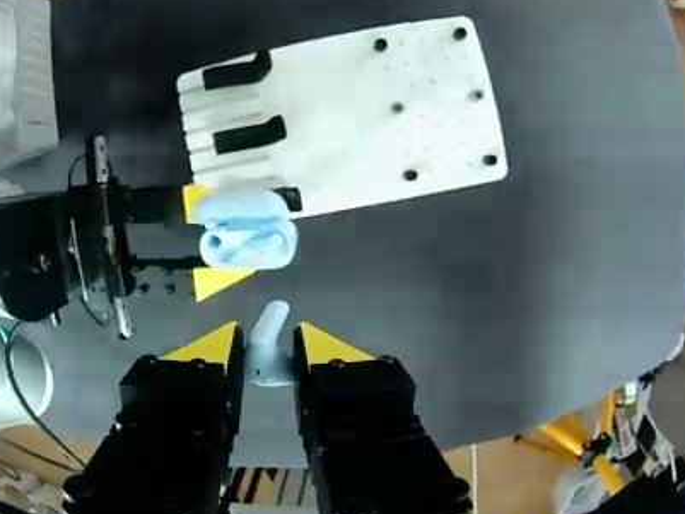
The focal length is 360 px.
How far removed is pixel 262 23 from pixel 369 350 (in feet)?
1.131

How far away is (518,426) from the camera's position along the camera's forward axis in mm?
404

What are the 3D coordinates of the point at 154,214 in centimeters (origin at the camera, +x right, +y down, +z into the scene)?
(-10.5, -2.2, 18.3)

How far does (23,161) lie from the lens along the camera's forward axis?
12.53 inches

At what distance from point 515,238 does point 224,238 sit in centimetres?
28.5

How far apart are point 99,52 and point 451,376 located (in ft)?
1.767

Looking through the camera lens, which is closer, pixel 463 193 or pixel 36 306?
pixel 36 306

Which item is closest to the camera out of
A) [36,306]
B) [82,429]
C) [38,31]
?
[36,306]

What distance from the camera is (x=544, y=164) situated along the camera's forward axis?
319 mm

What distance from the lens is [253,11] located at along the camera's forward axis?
0.925 feet

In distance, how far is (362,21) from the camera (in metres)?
0.285

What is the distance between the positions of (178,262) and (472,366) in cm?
32.5

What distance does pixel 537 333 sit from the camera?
0.367 meters

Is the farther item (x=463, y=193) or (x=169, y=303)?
(x=169, y=303)

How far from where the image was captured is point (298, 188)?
32.1 cm

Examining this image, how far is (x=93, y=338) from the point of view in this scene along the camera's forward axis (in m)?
0.377

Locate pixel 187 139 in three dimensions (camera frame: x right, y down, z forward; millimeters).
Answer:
(-146, -110, 307)

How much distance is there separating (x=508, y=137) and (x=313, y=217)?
206 millimetres

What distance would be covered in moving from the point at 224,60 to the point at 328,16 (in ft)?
0.362

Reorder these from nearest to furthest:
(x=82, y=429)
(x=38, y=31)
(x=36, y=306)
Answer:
(x=36, y=306) → (x=38, y=31) → (x=82, y=429)

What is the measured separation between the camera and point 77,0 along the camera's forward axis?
267 mm

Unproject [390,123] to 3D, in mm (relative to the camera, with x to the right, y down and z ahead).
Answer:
(45, -116, 305)
